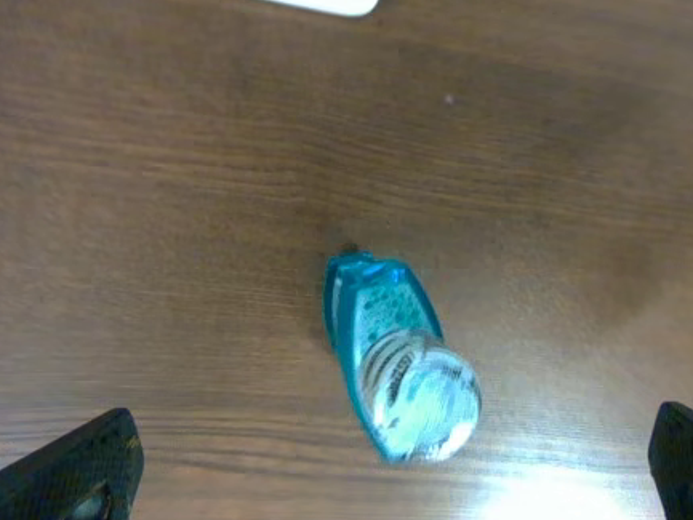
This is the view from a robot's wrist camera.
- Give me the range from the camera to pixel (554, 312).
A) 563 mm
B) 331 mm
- B) 331 mm
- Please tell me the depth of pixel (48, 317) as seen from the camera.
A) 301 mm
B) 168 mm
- A) 301 mm
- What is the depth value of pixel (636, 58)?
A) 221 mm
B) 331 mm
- B) 331 mm
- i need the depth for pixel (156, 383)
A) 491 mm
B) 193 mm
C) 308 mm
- C) 308 mm
